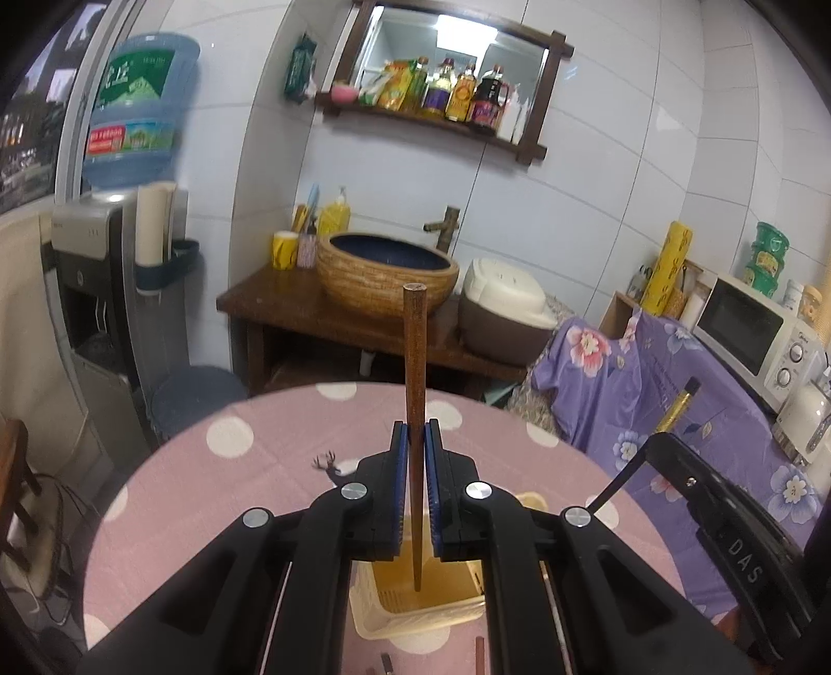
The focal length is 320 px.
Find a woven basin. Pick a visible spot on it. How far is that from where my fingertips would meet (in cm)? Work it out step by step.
Where the fingertips would meet: at (415, 431), depth ≈ 13.1 cm
Woven basin: at (364, 270), depth ≈ 67.8 cm
Forward = object depth − fingertip depth = 67.8 − 13.1 = 54.7 cm
Right of the fingertips ≈ -11.3 cm
Down from the fingertips ≈ -20.5 cm
Distance = √(forward² + right² + down²) = √(54.7² + (-11.3)² + (-20.5)²) = 59.5 cm
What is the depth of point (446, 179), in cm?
95.4
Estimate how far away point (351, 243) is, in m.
0.90
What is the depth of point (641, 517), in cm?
38.4
